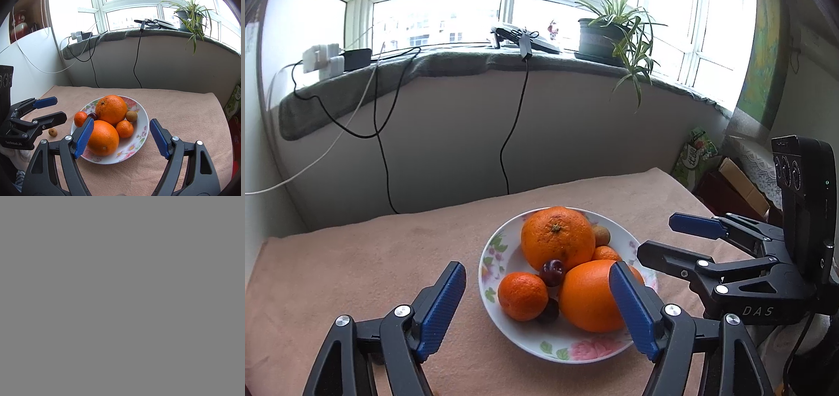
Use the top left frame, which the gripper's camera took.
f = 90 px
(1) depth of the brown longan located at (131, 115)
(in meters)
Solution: Somewhere near 0.187 meters.
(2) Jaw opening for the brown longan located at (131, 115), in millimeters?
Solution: About 26 millimeters, judging by the image.
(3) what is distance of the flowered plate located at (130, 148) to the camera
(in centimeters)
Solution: The camera is 14.7 centimeters from the flowered plate located at (130, 148).
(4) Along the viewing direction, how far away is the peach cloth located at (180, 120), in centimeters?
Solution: Roughly 18.9 centimeters.
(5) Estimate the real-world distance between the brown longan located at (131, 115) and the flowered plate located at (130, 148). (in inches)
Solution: About 2.7 inches apart.
